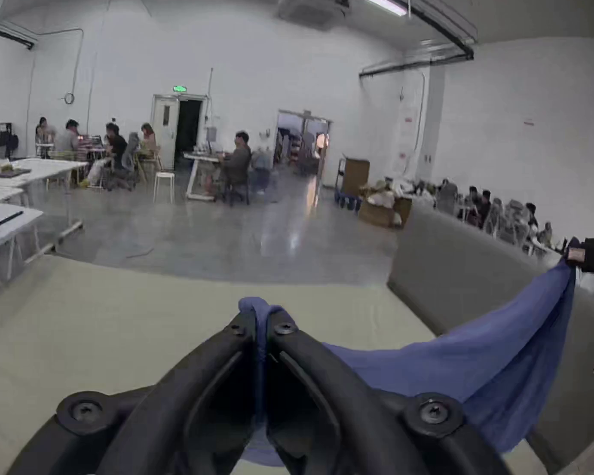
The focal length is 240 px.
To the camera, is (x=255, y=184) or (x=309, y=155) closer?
(x=255, y=184)

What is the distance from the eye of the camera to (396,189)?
4.707 metres

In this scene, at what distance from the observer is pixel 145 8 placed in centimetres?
364.2

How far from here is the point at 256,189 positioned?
216.45 inches

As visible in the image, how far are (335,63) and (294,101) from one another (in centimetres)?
181.3

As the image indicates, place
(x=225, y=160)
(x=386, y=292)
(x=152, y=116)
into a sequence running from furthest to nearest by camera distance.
(x=152, y=116)
(x=225, y=160)
(x=386, y=292)

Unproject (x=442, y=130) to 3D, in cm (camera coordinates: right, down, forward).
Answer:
(469.3, -312.0, 641.5)

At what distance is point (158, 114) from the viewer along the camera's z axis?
5182 millimetres

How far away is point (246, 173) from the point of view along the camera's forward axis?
402.7 centimetres

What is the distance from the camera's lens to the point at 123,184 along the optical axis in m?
3.620

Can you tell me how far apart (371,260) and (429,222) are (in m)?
2.044

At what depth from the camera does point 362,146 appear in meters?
7.289

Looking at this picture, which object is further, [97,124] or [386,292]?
[97,124]

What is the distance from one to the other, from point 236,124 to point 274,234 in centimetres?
419.2

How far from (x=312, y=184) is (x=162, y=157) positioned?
4.471 metres

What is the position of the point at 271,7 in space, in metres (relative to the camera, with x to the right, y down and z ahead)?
(-0.417, -6.383, 4.744)

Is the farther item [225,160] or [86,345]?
[225,160]

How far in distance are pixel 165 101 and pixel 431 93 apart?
7.777 m

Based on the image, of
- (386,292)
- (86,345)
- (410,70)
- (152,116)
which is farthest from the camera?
(410,70)

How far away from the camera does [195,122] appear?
5597 mm

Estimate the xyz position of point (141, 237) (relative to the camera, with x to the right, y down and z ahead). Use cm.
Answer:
(-167.3, 4.6, 230.0)

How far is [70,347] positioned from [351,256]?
2.957 m

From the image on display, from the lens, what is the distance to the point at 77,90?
154.83 inches
